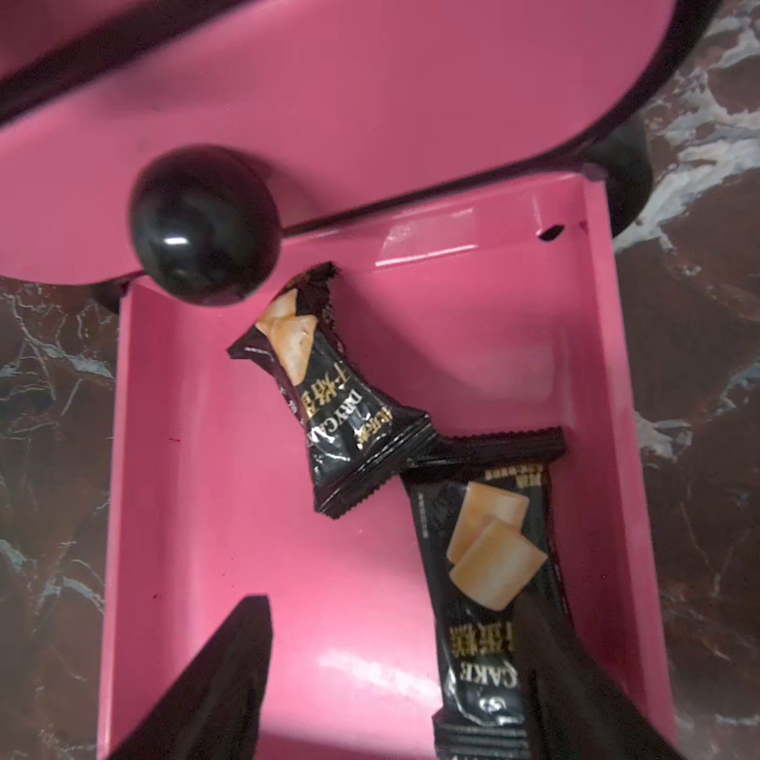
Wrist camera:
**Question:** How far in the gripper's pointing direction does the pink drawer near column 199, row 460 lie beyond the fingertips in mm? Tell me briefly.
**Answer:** Looks like 83 millimetres.

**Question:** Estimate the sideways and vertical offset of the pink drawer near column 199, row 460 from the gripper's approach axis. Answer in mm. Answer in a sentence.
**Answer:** Move 81 millimetres to the left and 23 millimetres down.

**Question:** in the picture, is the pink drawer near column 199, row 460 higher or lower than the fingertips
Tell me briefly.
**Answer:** The pink drawer near column 199, row 460 is higher in the picture.

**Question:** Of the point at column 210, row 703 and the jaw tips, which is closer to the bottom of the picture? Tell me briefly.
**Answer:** The point at column 210, row 703 is closer to the bottom edge than the jaw tips.

